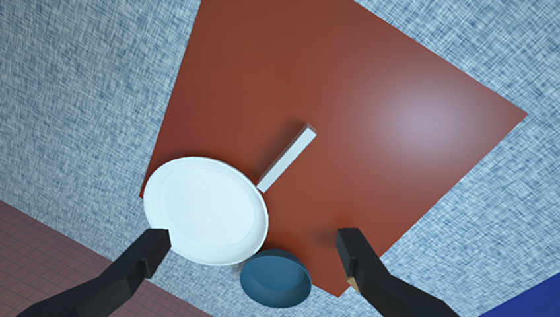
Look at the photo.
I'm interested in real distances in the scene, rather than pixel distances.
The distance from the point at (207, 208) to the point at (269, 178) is 131 millimeters.
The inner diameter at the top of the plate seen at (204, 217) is 190 millimeters.
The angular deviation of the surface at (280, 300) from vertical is 23°.
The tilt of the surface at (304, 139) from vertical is 89°.
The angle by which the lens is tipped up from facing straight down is 22°.
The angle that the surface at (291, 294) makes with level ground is 59°.
